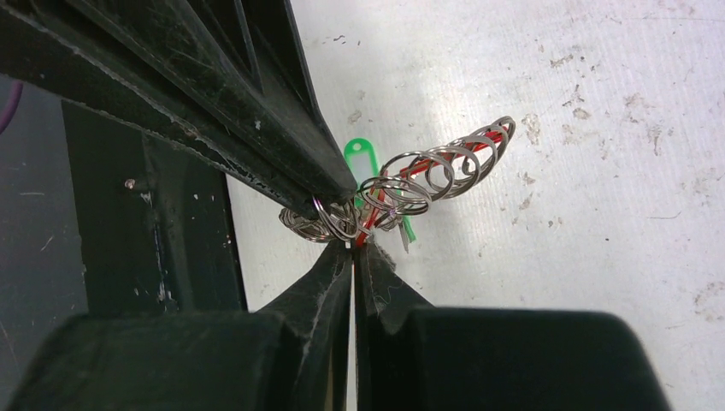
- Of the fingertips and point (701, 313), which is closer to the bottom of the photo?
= point (701, 313)
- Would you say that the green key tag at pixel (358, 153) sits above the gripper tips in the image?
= yes
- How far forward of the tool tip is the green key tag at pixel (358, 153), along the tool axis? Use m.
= 0.121
